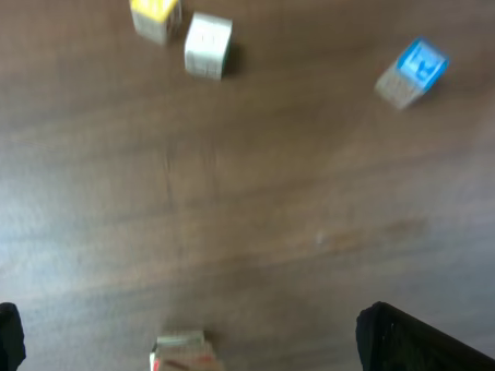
If the blue-bordered cube near (408,80) and the white cube near (209,37) swapped places, which one would move rightward in the picture, the white cube near (209,37) or the blue-bordered cube near (408,80)?
Answer:
the white cube
If the arm picks up the white cube near (209,37) and sets it down on the blue-bordered cube near (408,80), is its sideways motion in the image leftward?
Answer:
no
